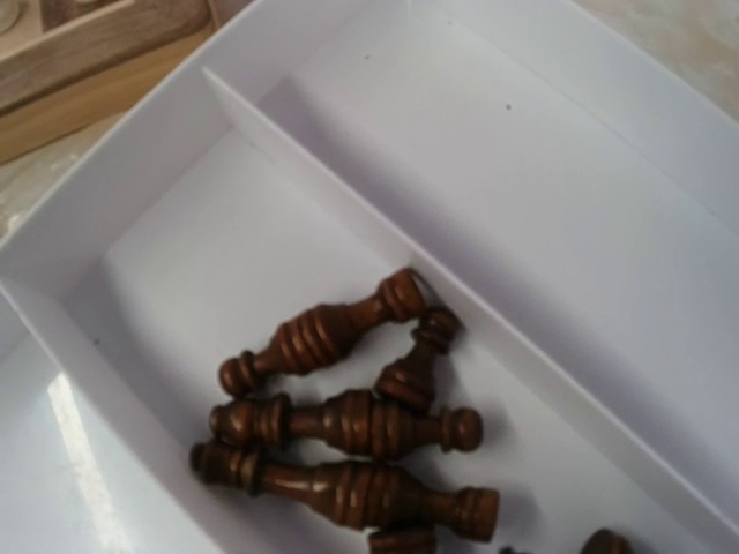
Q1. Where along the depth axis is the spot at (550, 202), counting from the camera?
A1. approximately 6.6 inches

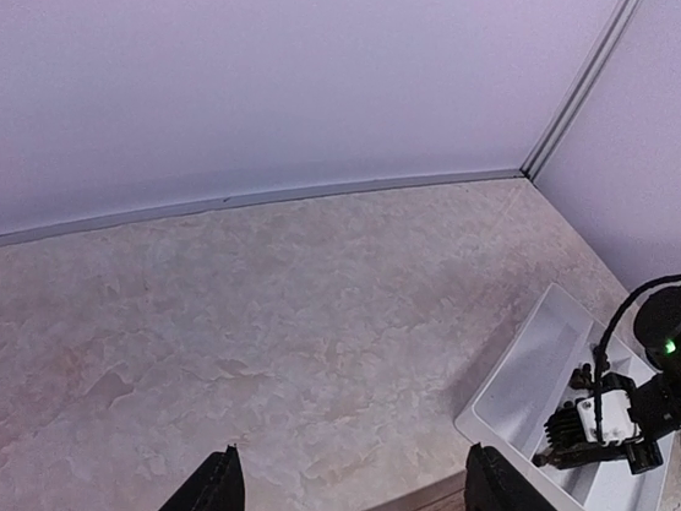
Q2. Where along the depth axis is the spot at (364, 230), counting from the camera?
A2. approximately 21.6 inches

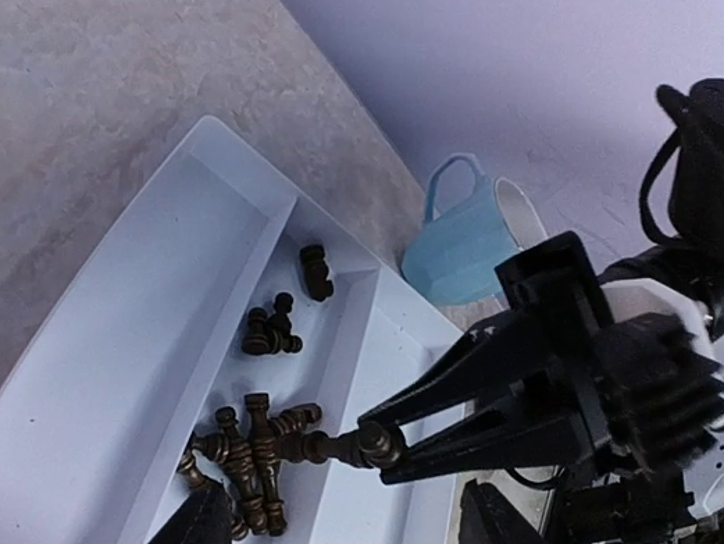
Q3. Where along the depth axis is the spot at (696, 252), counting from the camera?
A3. approximately 7.1 inches

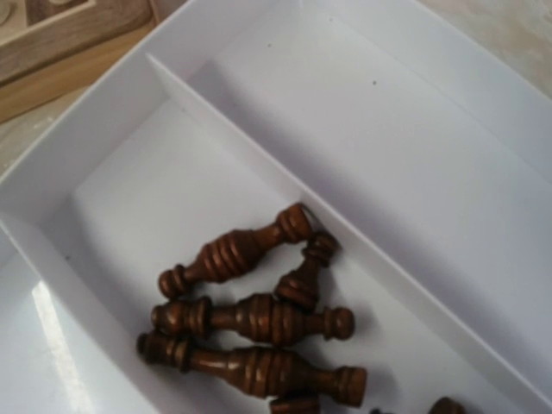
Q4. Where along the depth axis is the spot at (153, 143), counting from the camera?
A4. approximately 7.0 inches

